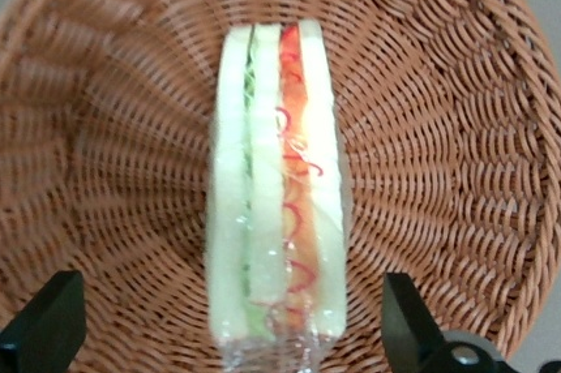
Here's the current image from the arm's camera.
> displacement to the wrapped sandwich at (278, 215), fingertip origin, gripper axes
right: 0.014 meters, then up: 0.014 meters, then forward: 0.022 meters
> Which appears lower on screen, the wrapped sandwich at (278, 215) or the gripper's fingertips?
the gripper's fingertips
